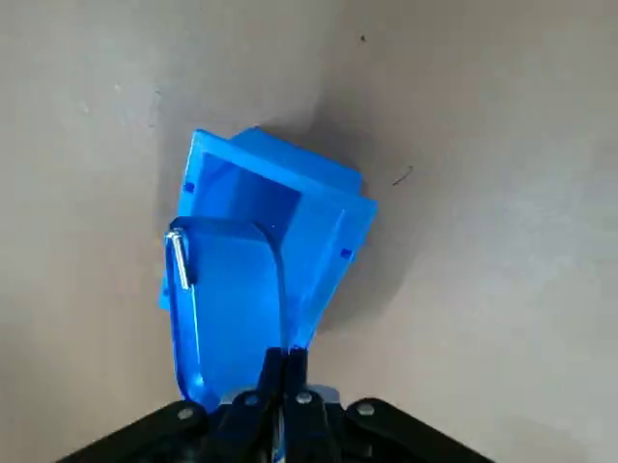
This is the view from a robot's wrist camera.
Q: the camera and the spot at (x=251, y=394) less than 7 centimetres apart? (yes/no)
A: No
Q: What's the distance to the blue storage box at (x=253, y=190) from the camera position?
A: 29.3 centimetres
